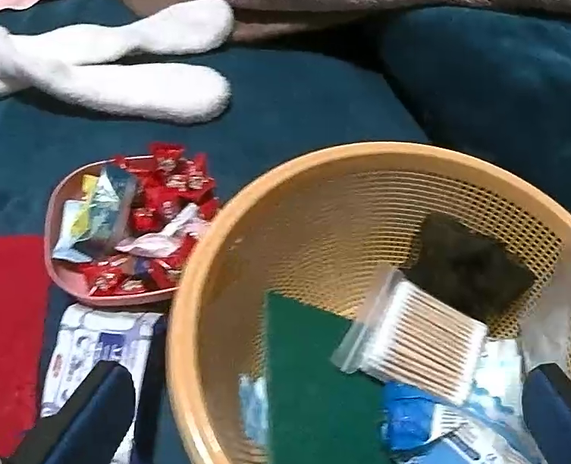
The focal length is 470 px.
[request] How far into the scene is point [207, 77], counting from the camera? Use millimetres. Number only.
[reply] 481
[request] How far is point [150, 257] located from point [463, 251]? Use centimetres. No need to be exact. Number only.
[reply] 23
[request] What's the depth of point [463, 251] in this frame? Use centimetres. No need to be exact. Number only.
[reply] 31
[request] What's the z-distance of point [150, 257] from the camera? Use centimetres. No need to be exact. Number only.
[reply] 34
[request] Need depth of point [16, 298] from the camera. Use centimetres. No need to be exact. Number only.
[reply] 33
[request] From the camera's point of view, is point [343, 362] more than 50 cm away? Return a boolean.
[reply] False
